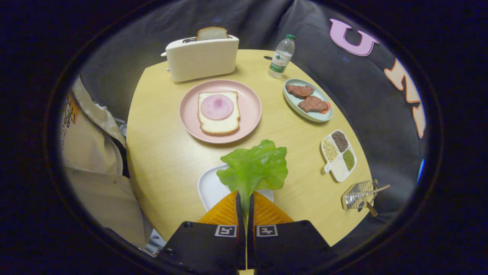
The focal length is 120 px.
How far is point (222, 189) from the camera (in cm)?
22.8
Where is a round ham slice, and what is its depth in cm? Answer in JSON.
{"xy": [217, 107], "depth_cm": 27.9}
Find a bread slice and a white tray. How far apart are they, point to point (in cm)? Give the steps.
Bread slice: at (218, 128), depth ≈ 26.2 cm
White tray: at (209, 187), depth ≈ 22.5 cm
Difference in the image plane ≈ 13.8 cm
Depth difference = 26.2 − 22.5 = 3.7 cm
Total distance = √(difference in the image plane² + depth difference²) = √(13.8² + 3.7²) = 14.3 cm
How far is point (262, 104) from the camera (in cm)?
34.3
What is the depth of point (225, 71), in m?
0.35
